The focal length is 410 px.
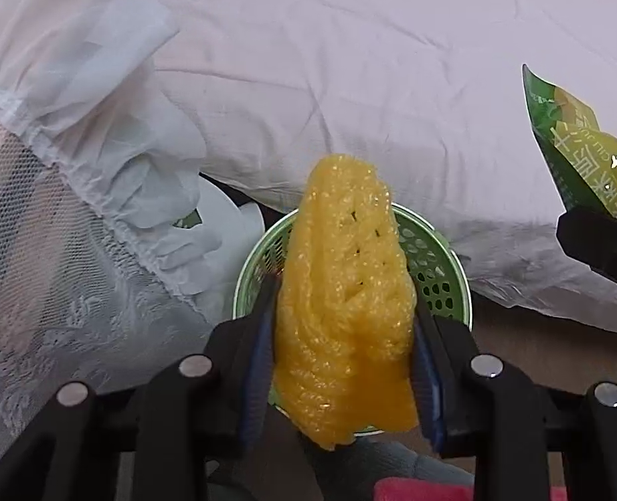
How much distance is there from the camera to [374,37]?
52.7 cm

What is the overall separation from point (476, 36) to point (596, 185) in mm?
574

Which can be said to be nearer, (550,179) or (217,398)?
(217,398)

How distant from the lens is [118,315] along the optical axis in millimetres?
279

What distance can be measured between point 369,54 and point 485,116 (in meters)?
0.188

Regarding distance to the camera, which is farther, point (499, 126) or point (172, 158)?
point (499, 126)

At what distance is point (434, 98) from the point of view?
520 mm

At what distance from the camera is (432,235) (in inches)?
17.91

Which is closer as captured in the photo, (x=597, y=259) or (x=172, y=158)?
(x=597, y=259)

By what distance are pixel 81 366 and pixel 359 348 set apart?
0.262m

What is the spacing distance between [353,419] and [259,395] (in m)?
0.033

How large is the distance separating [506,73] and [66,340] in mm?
653

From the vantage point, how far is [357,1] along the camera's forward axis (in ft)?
1.760

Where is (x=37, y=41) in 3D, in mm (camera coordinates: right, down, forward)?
(-130, -91, 143)

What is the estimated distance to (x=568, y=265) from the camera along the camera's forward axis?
1.811ft

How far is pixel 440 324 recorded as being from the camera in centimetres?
9.3

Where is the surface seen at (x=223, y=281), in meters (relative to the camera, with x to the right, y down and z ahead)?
(-0.092, 0.035, 0.438)

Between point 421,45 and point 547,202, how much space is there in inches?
11.61

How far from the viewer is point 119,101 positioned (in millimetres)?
203

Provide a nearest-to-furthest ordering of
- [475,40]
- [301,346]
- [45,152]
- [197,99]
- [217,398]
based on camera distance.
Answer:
[217,398] → [301,346] → [45,152] → [197,99] → [475,40]

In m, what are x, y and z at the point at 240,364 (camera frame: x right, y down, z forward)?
(-0.014, 0.024, 0.083)

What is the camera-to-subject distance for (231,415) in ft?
0.237

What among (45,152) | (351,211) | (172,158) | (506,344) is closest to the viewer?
(351,211)
